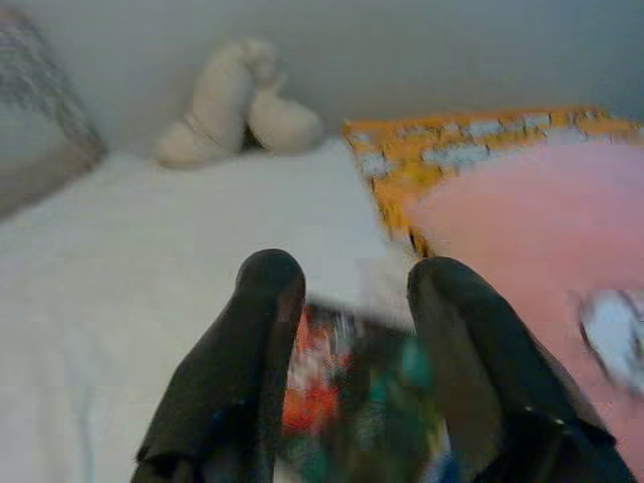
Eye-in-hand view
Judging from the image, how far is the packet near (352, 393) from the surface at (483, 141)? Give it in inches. 33.6
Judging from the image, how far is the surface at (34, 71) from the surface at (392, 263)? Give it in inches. 41.6
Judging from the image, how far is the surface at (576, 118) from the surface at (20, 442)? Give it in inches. 51.6
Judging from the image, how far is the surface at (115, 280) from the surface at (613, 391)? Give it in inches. 23.1
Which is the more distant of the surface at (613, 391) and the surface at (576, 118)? surface at (576, 118)
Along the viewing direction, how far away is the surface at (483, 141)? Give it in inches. 39.2
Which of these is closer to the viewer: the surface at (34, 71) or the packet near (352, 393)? packet near (352, 393)
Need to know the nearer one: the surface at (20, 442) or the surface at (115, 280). surface at (20, 442)
